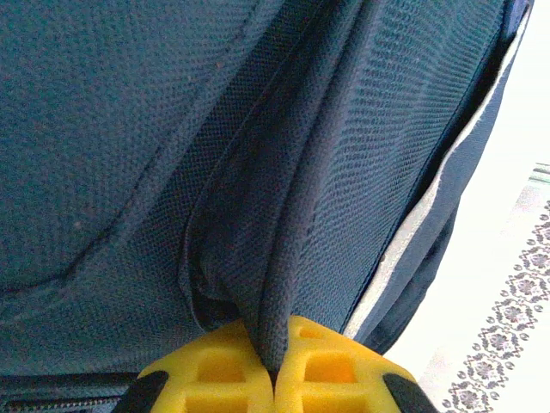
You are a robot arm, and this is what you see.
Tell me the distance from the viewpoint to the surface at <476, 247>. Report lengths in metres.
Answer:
0.566 metres, roughly.
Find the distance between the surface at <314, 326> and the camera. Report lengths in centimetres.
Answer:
It's roughly 8.2 centimetres from the lens.
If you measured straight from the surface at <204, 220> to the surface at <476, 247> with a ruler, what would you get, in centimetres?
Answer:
approx 60.5 centimetres
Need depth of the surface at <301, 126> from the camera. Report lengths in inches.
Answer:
It's 2.9 inches away.
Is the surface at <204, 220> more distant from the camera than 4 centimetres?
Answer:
Yep.
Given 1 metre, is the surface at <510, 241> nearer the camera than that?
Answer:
Yep.
